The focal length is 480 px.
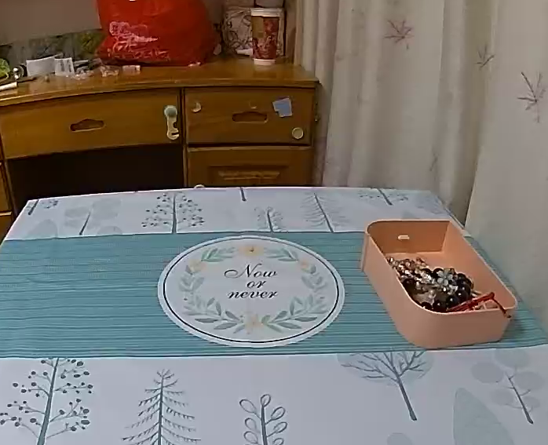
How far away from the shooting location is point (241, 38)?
149.6 centimetres

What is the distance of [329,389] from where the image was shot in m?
0.40

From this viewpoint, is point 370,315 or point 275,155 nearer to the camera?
point 370,315

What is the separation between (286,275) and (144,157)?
845 mm

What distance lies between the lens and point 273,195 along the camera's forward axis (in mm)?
738

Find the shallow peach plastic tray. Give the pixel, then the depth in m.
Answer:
(451, 329), 0.447 m

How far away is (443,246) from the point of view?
0.61 meters

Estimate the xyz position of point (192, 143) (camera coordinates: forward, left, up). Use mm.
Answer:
(1249, 208, 212)

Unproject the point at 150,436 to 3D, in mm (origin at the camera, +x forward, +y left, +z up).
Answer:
(344, 97, -167)

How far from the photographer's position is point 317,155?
1.31 m

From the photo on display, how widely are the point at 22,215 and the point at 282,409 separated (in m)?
0.51

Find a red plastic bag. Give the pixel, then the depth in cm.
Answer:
(152,11), 118.5 cm

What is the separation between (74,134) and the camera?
117.6 centimetres

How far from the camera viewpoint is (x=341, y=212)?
2.306 ft

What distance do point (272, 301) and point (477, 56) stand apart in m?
0.53

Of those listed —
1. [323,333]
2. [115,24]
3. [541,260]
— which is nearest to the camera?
[323,333]

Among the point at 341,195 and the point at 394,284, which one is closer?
the point at 394,284

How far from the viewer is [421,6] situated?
80.6cm

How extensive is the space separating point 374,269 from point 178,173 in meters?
0.88
